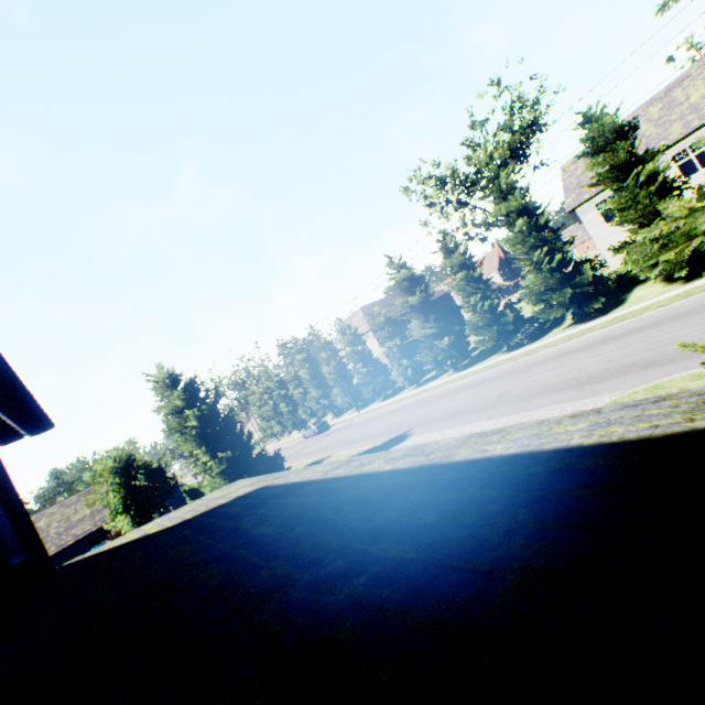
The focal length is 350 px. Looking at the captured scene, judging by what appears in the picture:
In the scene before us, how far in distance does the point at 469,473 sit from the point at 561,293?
76.7 ft

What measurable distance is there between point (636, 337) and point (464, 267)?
47.5 ft

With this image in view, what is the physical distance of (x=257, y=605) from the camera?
191 centimetres

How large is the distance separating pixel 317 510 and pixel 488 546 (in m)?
2.37

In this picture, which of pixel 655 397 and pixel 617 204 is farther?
pixel 617 204

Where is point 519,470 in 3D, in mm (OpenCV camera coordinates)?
(1200, 852, 2535)

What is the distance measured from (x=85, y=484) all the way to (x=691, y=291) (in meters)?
85.5

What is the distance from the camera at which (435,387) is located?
29.2 meters

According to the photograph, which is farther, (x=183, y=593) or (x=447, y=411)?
(x=447, y=411)

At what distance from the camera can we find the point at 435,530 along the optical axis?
2.03 metres

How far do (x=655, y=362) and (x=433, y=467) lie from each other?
11.8 metres

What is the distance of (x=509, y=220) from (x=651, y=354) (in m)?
14.4

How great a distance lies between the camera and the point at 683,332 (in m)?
12.5

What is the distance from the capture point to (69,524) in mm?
35094

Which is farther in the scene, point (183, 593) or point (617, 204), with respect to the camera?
point (617, 204)

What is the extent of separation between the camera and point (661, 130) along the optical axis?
83.0 ft

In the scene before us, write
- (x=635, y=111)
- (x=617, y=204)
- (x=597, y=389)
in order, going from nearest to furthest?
(x=597, y=389)
(x=617, y=204)
(x=635, y=111)

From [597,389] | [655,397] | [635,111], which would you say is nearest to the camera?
[655,397]

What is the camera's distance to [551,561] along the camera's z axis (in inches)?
52.8

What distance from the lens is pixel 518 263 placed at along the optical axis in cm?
2338

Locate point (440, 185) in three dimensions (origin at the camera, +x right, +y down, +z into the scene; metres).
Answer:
(10.08, -19.20, 40.56)

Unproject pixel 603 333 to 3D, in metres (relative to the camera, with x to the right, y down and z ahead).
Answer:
(12.89, -0.99, 18.12)

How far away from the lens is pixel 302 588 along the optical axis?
191 centimetres
